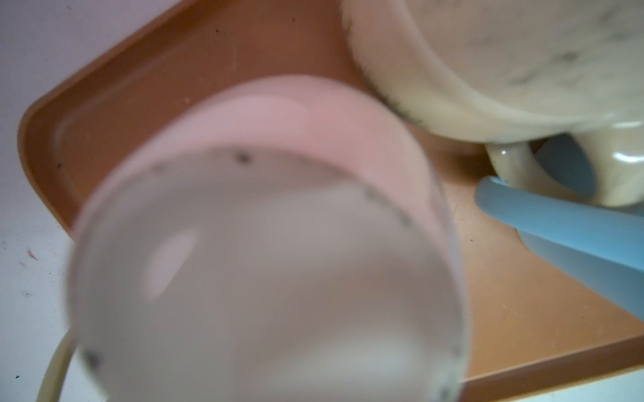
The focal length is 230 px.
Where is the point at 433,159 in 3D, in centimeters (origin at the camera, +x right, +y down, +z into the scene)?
(5.9, -1.9, 12.0)

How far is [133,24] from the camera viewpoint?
112 mm

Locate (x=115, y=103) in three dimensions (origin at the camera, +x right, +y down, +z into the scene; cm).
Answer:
(-11.1, -4.8, 12.1)

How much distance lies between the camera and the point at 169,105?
11.9 cm

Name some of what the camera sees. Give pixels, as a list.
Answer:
- tray (45, 132)

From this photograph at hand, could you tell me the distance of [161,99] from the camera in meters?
0.119

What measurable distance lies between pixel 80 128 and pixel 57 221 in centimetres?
6.7

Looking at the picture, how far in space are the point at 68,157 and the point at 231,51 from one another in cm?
11.5

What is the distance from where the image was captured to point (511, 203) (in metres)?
0.085

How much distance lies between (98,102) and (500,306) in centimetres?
26.0

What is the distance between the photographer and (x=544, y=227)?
75 millimetres

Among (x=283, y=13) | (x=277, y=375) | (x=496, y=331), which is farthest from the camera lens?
(x=496, y=331)

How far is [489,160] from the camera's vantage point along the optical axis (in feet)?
0.389

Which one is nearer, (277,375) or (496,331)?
(277,375)

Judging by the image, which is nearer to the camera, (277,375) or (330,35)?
(277,375)

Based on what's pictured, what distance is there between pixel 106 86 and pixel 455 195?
0.636 ft

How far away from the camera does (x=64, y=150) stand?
13.0 cm

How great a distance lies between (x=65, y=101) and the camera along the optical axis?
0.387 ft
